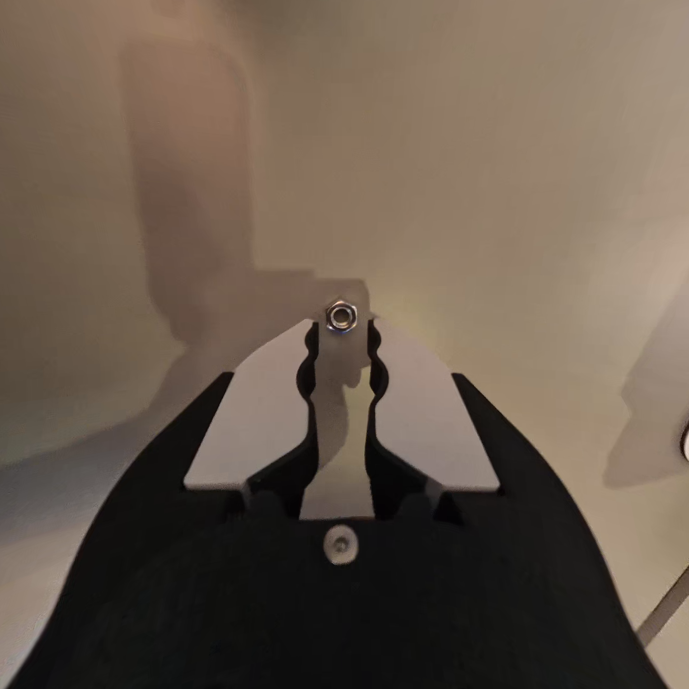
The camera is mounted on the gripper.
Depth to the point at (90, 44), please. Reply in plain English.
Answer:
The point at (90, 44) has a depth from the camera of 11.7 centimetres.
In this photo, does the point at (85, 307) lie less than 10 centimetres from the point the shot was taken from? (yes/no)
Answer:
no
How far is the point at (569, 518) from where the picture was taken? Reply in plain English.
Answer:
The z-distance from the camera to the point at (569, 518) is 5.7 centimetres.
Estimate the camera's range to the point at (115, 228). Reply in plain English.
Answer:
The point at (115, 228) is at a depth of 13.8 centimetres.
Of the two, the point at (183, 22) and the point at (4, 294), which one is farther back? Reply in plain English.
Answer:
Comparing how far the point at (183, 22) and the point at (4, 294) are from the camera, the farther is the point at (4, 294).
Tell me the distance from the viewpoint to the point at (76, 340). Reply in plain English.
Answer:
The range from the camera to the point at (76, 340) is 15.2 centimetres.
